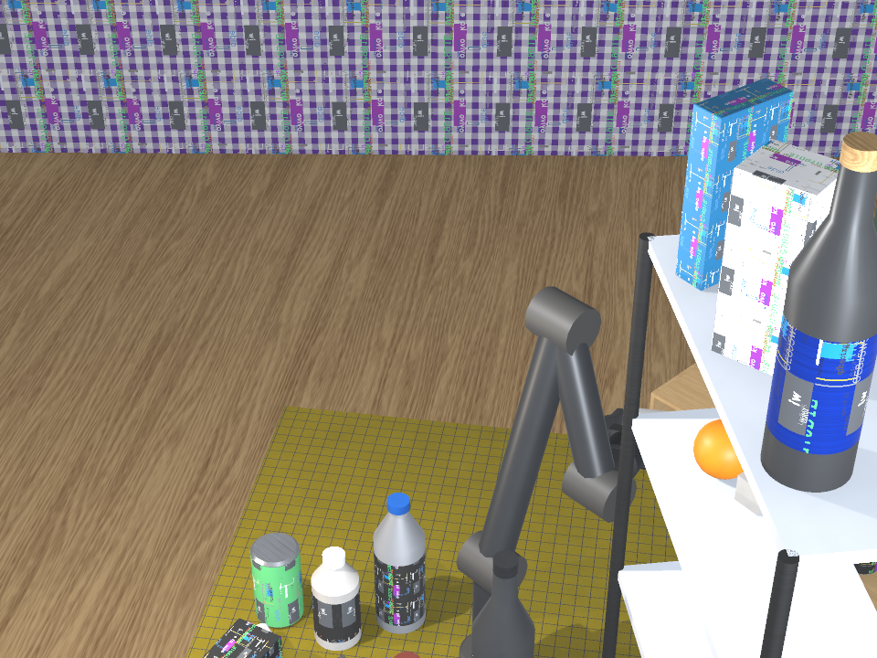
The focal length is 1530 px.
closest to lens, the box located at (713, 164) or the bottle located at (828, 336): The bottle.
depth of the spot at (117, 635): 3.24 m.
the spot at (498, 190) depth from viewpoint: 4.78 m.
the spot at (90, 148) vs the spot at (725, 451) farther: The spot at (90, 148).
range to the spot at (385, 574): 2.02 m.
